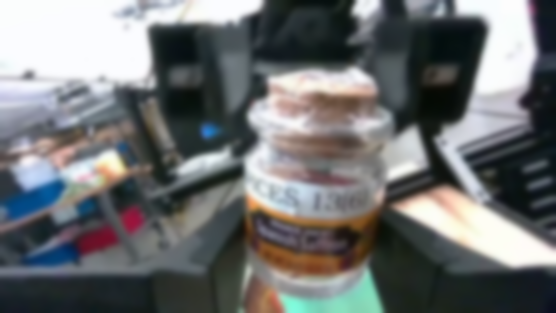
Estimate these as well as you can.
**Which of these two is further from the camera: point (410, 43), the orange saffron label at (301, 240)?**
Point (410, 43)

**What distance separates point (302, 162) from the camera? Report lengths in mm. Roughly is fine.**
66 mm

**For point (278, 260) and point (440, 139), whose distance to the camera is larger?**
Point (440, 139)

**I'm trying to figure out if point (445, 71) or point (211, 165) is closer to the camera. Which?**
Point (445, 71)

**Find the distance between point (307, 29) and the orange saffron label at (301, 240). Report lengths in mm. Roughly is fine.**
135 mm

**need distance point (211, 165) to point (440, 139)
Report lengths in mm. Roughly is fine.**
782 mm

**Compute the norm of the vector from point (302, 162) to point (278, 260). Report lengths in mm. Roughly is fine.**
30 mm

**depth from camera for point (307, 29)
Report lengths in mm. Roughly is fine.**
165 mm

